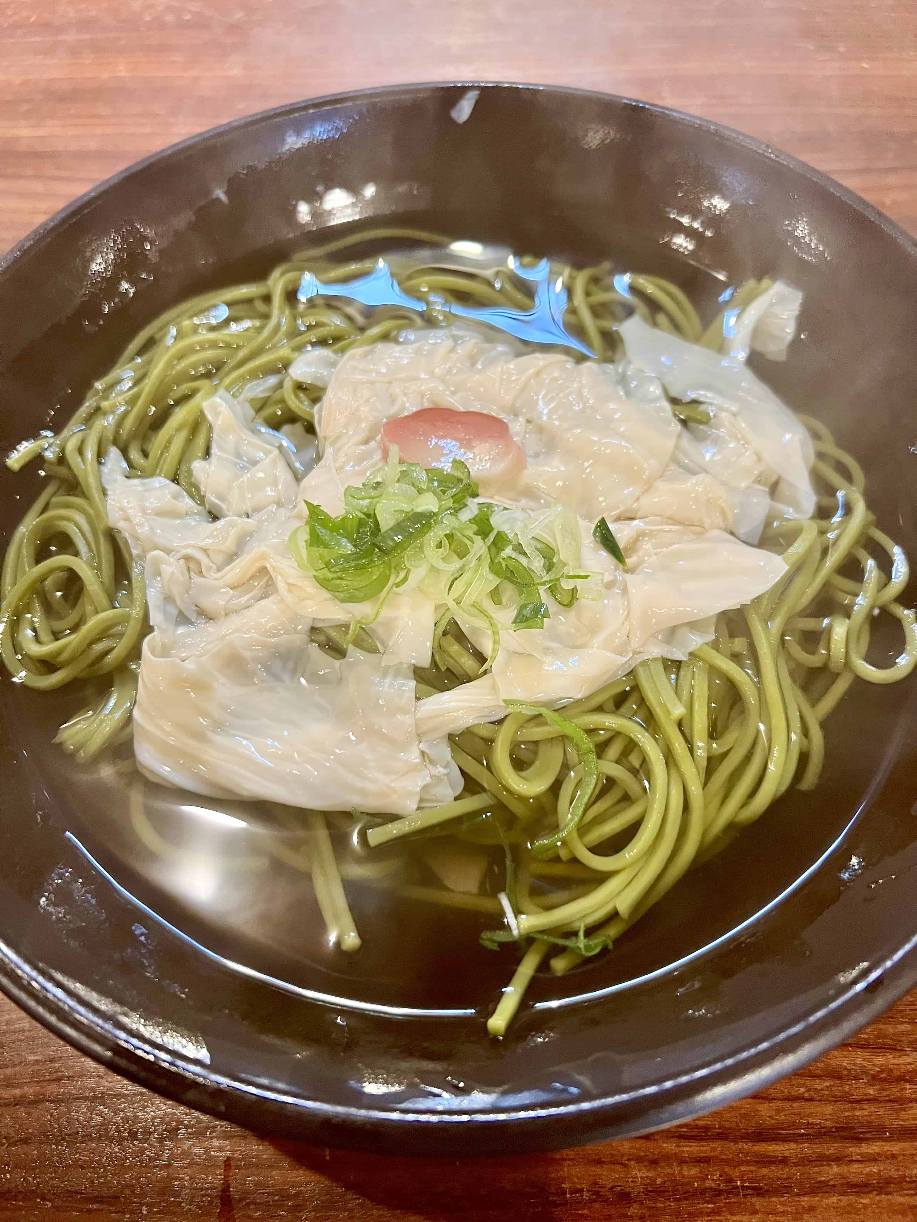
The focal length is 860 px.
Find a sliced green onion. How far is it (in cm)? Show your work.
Position in the image: (587, 775)
Endpoints: (558, 712), (559, 847)
Size in pixels = √((559 - 558)² + (847 - 712)²) = 135 px
Physical size ≈ 3.2 cm
Distance from the camera = focal length × physical size / size in pixels = 860 × 3.2 / 135 = 20.4 cm
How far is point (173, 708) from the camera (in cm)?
20.8
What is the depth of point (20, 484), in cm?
24.4
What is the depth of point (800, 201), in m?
0.26
